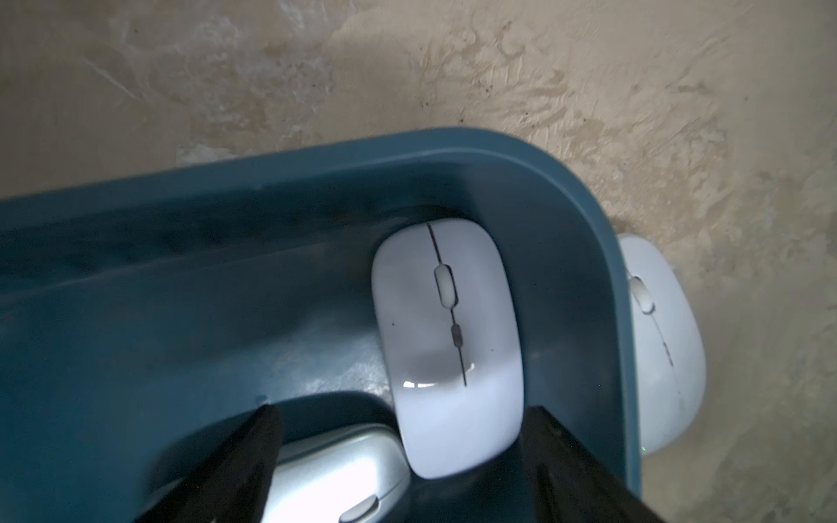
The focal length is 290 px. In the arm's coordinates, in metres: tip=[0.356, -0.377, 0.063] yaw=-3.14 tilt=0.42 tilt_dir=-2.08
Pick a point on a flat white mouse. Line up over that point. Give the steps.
Flat white mouse: pixel (446, 334)
Spot straight below the gripper: (396, 391)
Error right in the picture ≈ 0.019 m
Error up in the picture ≈ 0.019 m
Picture right, in the arm's axes = (cos(yaw), sin(yaw)) = (cos(-3.14), sin(-3.14)) = (-1.000, -0.002)
Picture up, in the arm's axes = (-sin(yaw), cos(yaw)) = (0.002, -1.000)
Move = error right × picture right + error up × picture up = 0.019 × (-1.000, -0.002) + 0.019 × (0.002, -1.000) = (-0.019, -0.019) m
Goal = tip + move = (0.356, -0.377) + (-0.019, -0.019) = (0.337, -0.396) m
Distance to move = √((-0.019)² + (-0.019)²) = 0.027 m
Lined up before moving (within 0.02 m)? 0.027 ≥ 0.02, so no
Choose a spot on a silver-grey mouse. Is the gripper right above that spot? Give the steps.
Silver-grey mouse: pixel (339, 480)
Spot straight below the gripper: (396, 391)
Error right in the picture ≈ -0.022 m
Error up in the picture ≈ -0.037 m
Picture right, in the arm's axes = (cos(yaw), sin(yaw)) = (cos(-3.14), sin(-3.14)) = (-1.000, -0.002)
Picture up, in the arm's axes = (-sin(yaw), cos(yaw)) = (0.002, -1.000)
Move = error right × picture right + error up × picture up = -0.022 × (-1.000, -0.002) + (-0.037) × (0.002, -1.000) = (0.022, 0.037) m
Goal = tip + move = (0.356, -0.377) + (0.022, 0.037) = (0.378, -0.340) m
Distance to move = √(0.022² + 0.037²) = 0.043 m
Lined up (within 0.02 m)? 0.043 ≥ 0.02, so no
